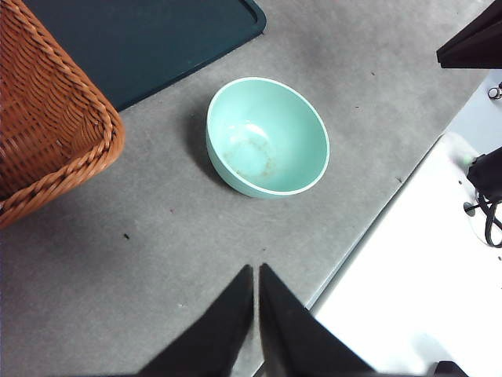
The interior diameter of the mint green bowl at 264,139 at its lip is 4.5in.
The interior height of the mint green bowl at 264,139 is 2.0in.
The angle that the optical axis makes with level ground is 59 degrees.
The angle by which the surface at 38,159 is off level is 2 degrees.
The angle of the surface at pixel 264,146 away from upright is 78 degrees.
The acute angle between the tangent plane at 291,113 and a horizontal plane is 63 degrees.
